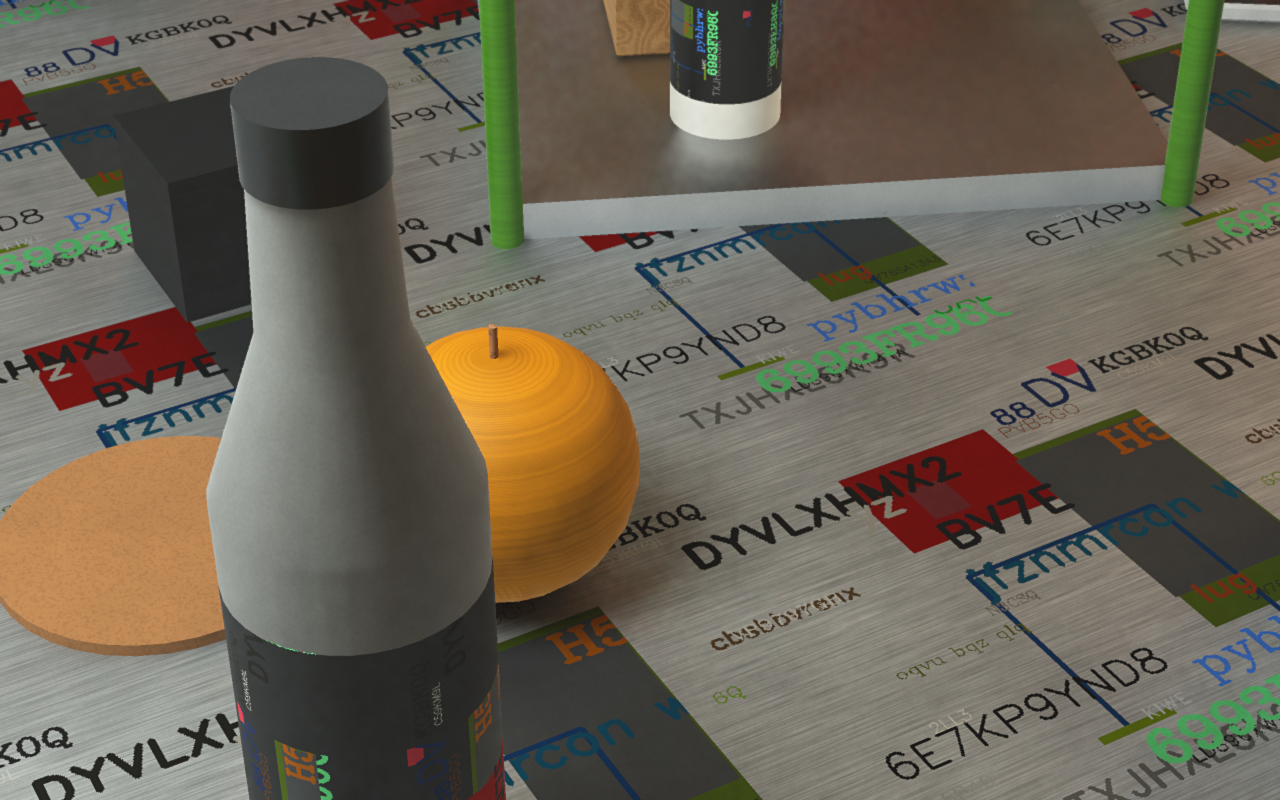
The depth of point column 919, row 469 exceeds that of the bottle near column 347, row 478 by 0.262m.
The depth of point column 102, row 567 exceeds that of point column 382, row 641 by 0.200m.
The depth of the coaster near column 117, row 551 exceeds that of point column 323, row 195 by 0.251m.
